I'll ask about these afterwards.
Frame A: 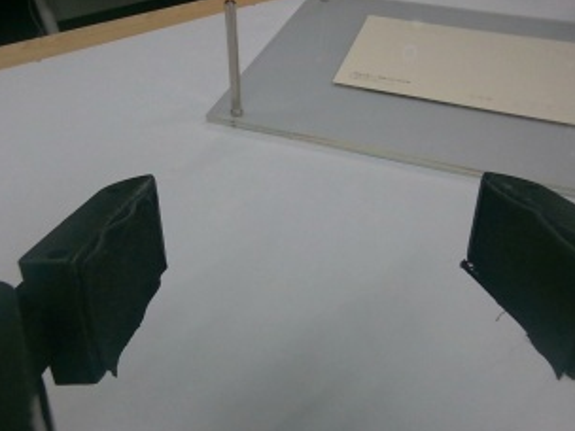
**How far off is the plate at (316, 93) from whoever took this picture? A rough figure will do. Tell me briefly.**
Approximately 29 cm.

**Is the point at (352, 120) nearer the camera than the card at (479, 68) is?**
Yes.

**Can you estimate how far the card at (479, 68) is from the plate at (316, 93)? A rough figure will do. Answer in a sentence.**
I'd say 13 cm.

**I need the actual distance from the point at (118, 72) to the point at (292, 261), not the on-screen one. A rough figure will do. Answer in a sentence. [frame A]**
I'd say 22 cm.

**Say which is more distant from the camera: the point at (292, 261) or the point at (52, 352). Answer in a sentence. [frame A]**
The point at (292, 261) is the more distant one.

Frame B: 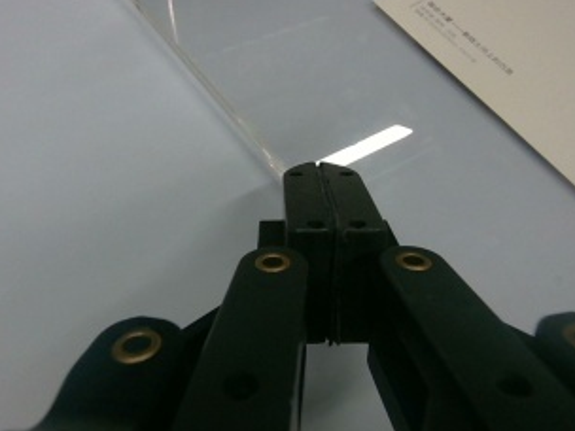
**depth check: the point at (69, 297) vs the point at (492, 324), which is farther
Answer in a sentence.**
The point at (69, 297) is the more distant one.

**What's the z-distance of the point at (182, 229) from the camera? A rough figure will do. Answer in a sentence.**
The depth is 16 cm.

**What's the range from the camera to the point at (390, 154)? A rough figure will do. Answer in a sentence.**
That's 17 cm.

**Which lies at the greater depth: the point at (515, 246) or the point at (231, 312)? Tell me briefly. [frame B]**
The point at (515, 246), I'd say.

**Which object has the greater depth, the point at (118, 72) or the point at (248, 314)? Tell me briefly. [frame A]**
The point at (118, 72).

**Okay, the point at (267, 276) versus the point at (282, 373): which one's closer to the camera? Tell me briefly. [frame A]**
The point at (282, 373), I think.

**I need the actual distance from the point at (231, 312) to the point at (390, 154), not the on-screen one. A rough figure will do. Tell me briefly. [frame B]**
Roughly 12 cm in a straight line.

